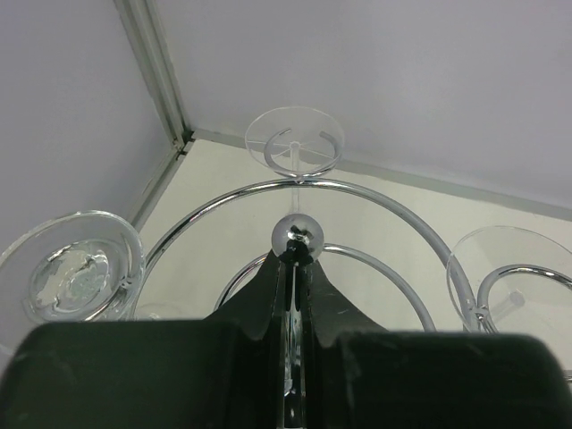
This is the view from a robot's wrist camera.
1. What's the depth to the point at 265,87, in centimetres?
47.3 centimetres
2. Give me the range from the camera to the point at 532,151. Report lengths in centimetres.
43.1 centimetres
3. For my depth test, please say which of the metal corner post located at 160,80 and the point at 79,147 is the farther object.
the metal corner post located at 160,80
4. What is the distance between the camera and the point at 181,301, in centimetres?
39.6 centimetres
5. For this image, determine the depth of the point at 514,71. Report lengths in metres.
0.365 metres
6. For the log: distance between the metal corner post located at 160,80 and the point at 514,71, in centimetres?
43.9 centimetres
